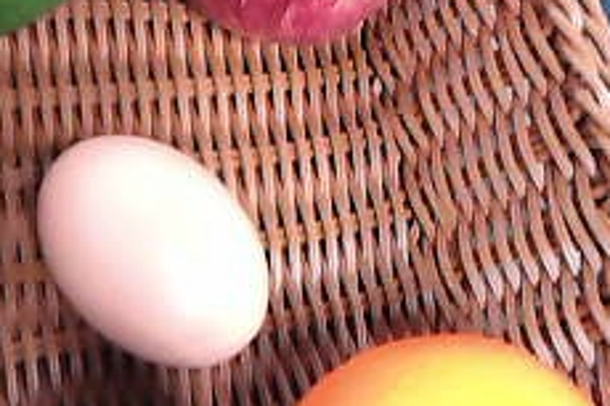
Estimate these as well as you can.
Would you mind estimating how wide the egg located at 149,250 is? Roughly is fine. 6 centimetres
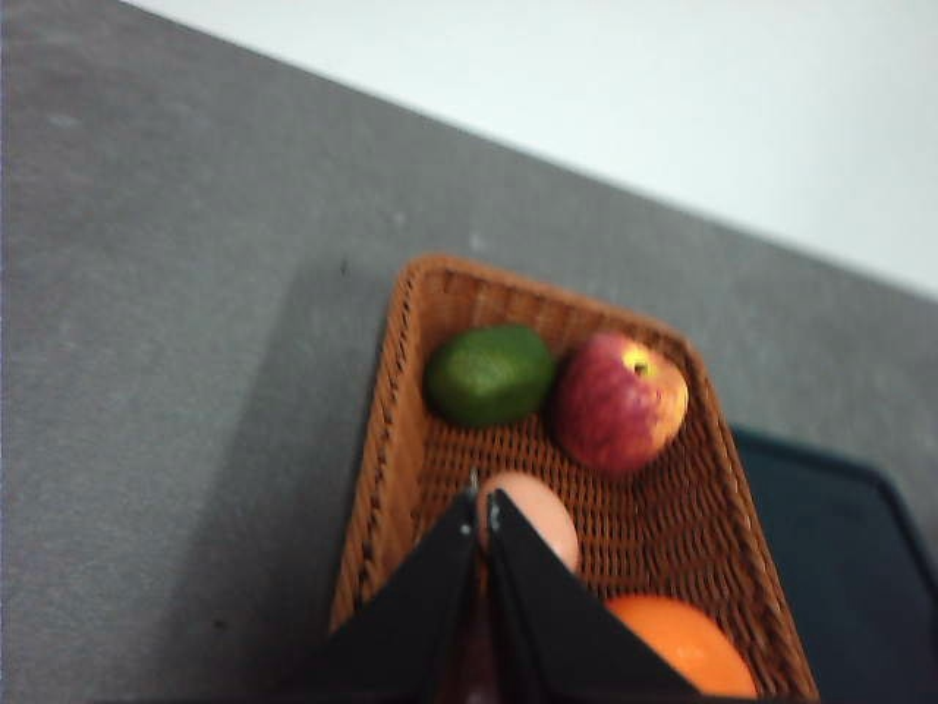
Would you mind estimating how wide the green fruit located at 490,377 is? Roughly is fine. 5 centimetres
